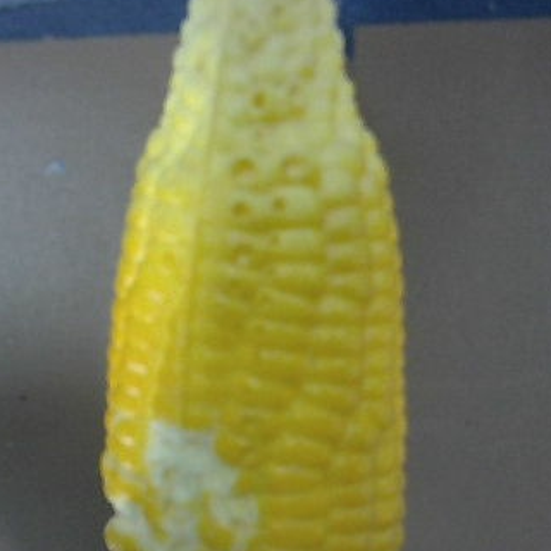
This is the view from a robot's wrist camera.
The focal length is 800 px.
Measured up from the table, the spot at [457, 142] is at 0 mm.
